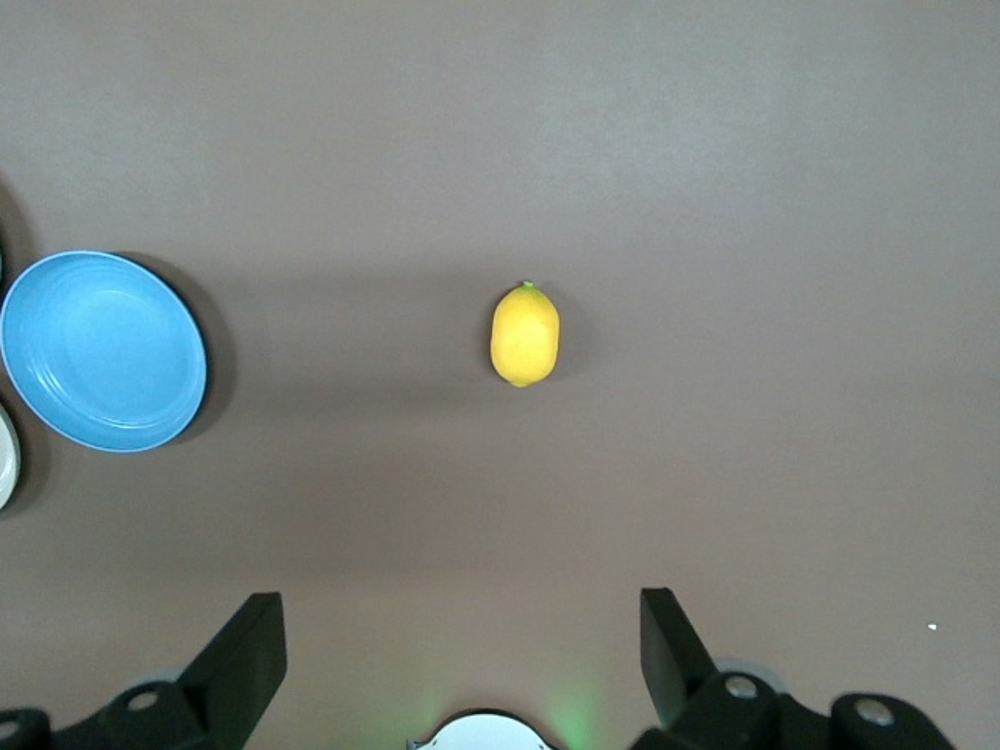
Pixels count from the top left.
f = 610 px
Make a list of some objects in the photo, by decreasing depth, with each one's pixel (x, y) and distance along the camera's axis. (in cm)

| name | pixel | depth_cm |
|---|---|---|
| white plate | [10, 455] | 61.2 |
| blue plate | [96, 344] | 58.8 |
| yellow lemon | [525, 325] | 51.2 |

